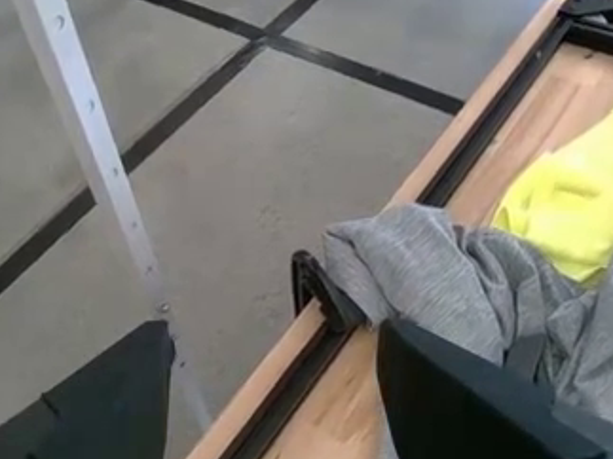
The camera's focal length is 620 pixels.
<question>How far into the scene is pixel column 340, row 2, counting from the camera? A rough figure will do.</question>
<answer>I'd say 226 centimeters.</answer>
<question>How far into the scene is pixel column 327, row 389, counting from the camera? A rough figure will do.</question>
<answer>I'd say 47 centimeters.</answer>
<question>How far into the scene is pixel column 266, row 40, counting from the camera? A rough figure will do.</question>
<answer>I'd say 213 centimeters.</answer>
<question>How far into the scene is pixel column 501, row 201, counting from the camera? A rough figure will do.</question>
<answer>I'd say 57 centimeters.</answer>
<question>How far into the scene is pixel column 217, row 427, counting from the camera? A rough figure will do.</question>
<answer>I'd say 44 centimeters.</answer>
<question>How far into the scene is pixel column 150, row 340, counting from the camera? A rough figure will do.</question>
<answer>I'd say 9 centimeters.</answer>
